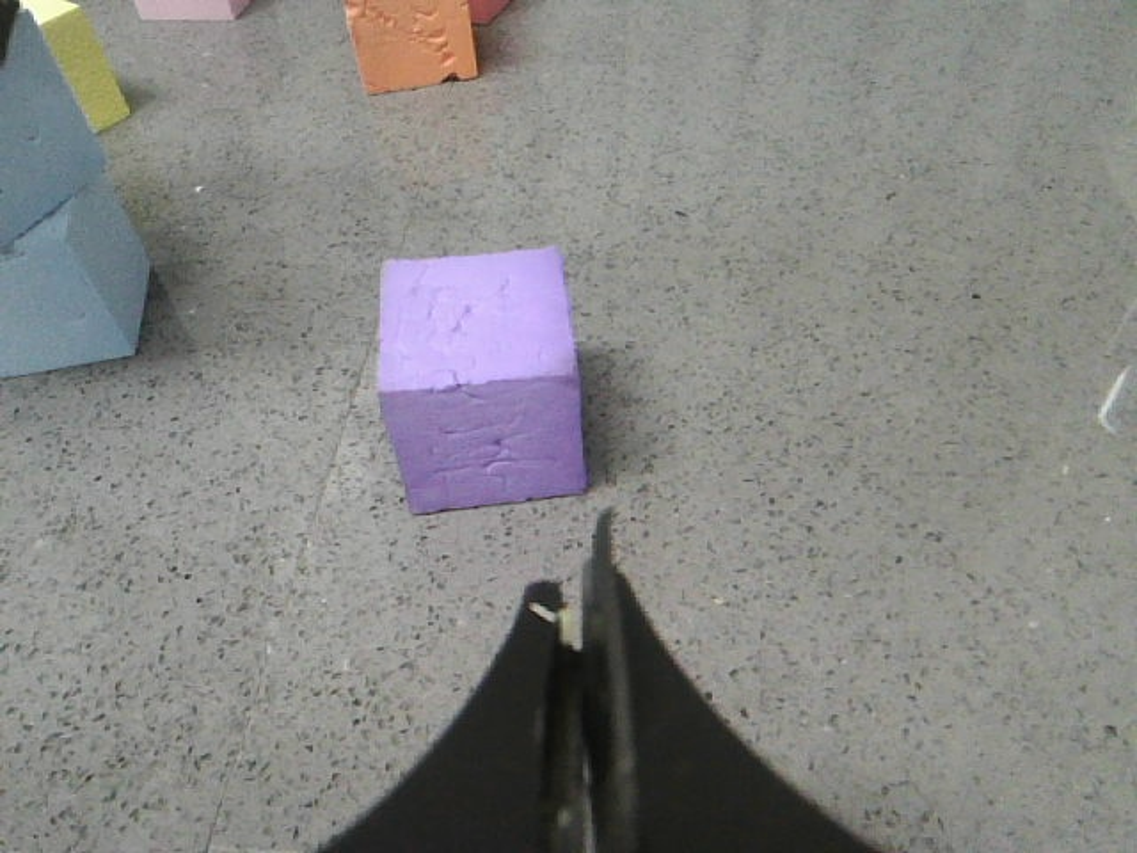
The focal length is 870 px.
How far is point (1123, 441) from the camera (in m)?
0.29
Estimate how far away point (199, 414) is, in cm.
32.7
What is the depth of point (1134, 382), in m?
0.31
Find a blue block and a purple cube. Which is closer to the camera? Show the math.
Blue block: at (77, 274), depth ≈ 31.9 cm
Purple cube: at (480, 377), depth ≈ 25.0 cm
Compare the depths: 25.0 < 31.9
Closer to the camera: purple cube
